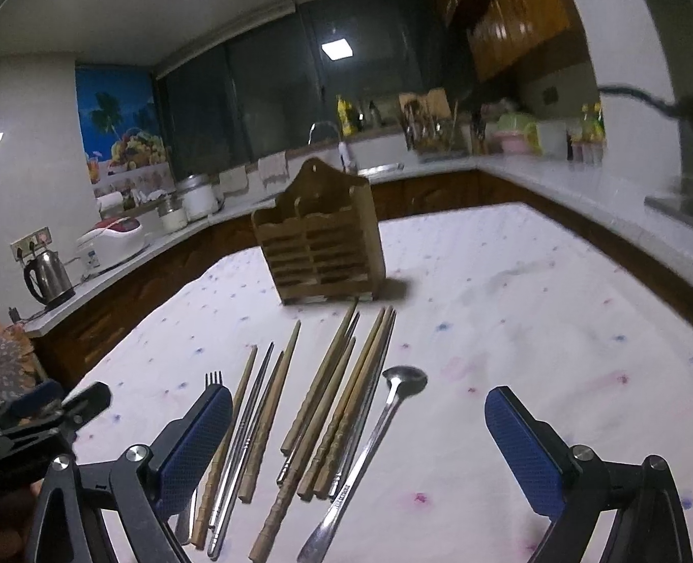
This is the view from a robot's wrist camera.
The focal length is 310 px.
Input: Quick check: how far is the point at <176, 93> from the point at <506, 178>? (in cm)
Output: 255.2cm
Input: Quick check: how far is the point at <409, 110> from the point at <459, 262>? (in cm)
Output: 145.4cm
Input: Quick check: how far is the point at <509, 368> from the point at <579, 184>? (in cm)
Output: 56.6cm
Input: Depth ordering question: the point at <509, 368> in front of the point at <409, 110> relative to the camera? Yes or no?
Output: yes
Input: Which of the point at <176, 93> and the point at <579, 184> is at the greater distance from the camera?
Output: the point at <176, 93>
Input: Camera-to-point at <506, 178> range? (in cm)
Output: 86.7cm
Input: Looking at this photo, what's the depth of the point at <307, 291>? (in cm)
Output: 41.7cm
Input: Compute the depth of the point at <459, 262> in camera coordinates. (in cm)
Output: 42.3cm
